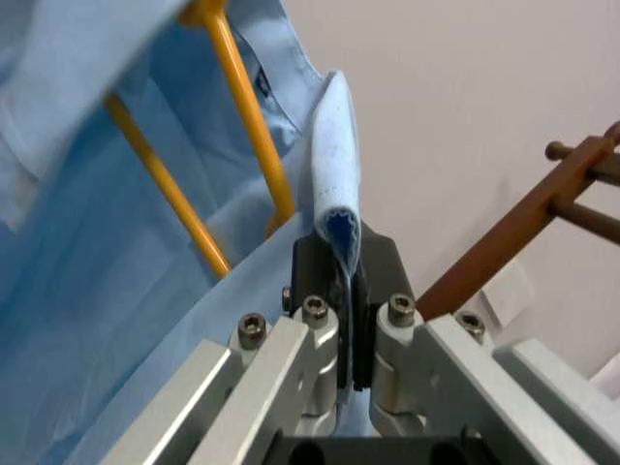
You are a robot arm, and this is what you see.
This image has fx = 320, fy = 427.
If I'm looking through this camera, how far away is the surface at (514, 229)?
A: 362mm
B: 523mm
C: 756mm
B
